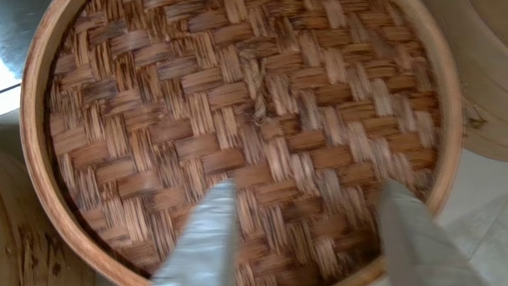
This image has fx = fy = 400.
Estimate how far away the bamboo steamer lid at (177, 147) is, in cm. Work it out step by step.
True span ≈ 26.0 cm
Edges: (24, 147), (459, 147)
Span in pixels = 459 − 24 = 435 px
Depth = focal length × true span / span in pixels = 400 × 26.0 / 435 = 23.9 cm
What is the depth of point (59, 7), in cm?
24.6
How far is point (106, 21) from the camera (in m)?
0.25
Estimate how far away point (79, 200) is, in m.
0.23
